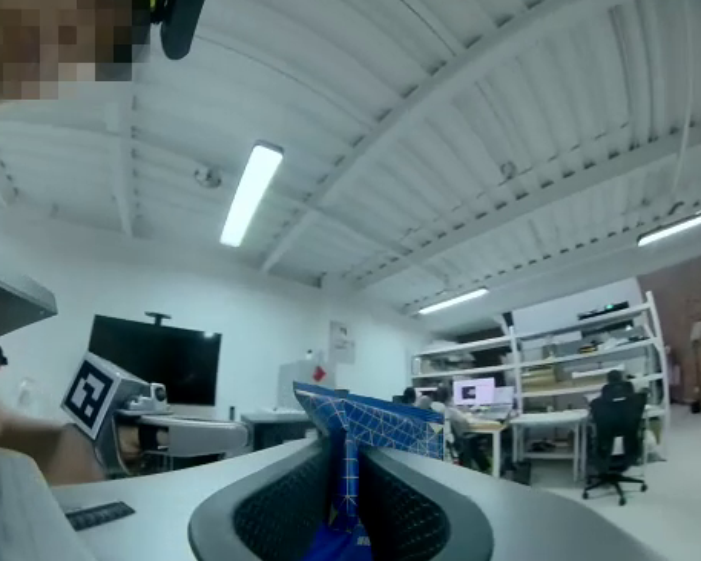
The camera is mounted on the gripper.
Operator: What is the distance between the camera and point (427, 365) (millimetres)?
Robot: Depth: 5848 mm.
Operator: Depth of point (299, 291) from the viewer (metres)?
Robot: Approximately 4.748 m.
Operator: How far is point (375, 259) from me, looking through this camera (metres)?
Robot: Looks like 4.787 m.
